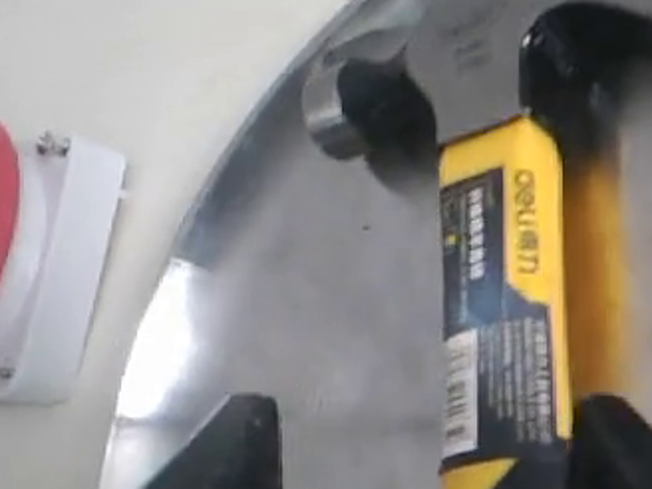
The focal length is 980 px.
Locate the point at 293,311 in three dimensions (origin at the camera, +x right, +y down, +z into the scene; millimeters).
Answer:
(-8, 17, 257)

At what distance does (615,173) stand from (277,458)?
0.391 feet

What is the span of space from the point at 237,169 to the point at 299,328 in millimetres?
53

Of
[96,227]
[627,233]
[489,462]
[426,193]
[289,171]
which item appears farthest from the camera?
[96,227]

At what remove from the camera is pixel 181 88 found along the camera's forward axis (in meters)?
0.333

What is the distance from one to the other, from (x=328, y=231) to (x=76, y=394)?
0.352ft

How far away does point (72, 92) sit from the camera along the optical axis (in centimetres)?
38.2

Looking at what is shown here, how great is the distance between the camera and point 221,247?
27.7 cm

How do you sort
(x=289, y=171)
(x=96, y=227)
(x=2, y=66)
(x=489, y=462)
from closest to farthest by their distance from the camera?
(x=489, y=462) < (x=289, y=171) < (x=96, y=227) < (x=2, y=66)

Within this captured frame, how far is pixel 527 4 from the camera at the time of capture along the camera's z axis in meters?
0.211

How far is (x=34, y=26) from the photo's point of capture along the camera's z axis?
423mm

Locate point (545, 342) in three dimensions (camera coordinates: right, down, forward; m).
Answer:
(0.039, 0.018, 0.174)

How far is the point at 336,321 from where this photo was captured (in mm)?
246

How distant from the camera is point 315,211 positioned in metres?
0.262

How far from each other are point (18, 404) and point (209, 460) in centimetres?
25.0

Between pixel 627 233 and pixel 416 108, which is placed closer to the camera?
pixel 627 233

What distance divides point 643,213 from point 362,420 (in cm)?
8.1

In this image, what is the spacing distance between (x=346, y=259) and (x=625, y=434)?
15.0cm

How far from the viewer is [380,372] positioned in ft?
0.761

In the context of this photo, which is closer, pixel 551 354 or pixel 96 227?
pixel 551 354

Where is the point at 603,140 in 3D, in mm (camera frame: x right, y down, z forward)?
(61, -23, 210)

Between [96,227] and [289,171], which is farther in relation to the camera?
[96,227]

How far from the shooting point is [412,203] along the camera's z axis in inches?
9.47
